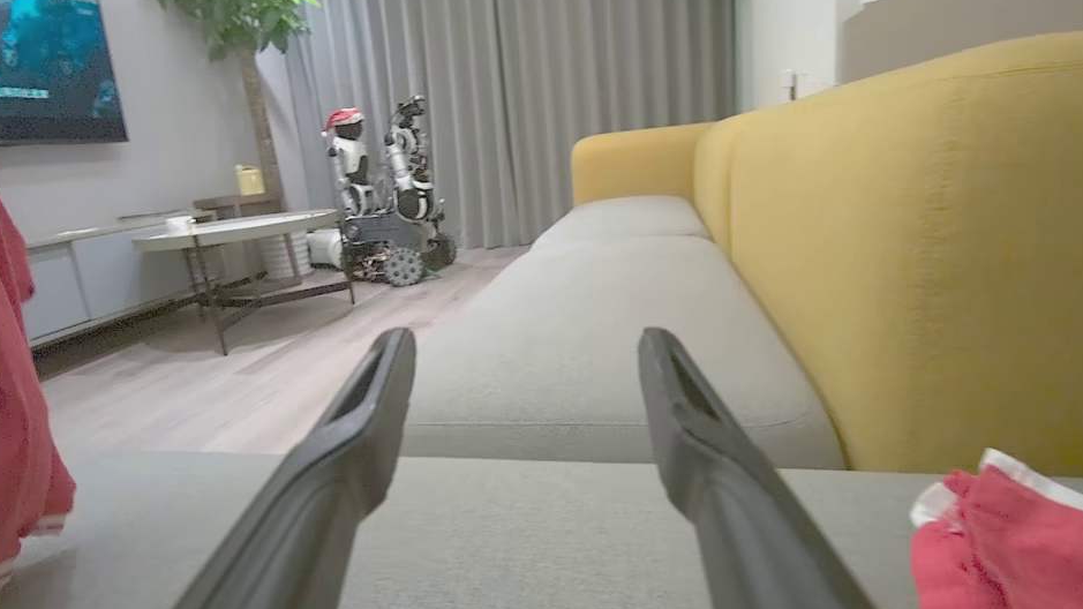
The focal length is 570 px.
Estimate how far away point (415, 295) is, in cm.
272.1
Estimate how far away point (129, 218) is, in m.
2.635
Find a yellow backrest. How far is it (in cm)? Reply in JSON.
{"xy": [993, 202], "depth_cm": 43.2}
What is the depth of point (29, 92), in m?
2.193
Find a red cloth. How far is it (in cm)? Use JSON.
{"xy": [1054, 588], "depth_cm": 22.2}
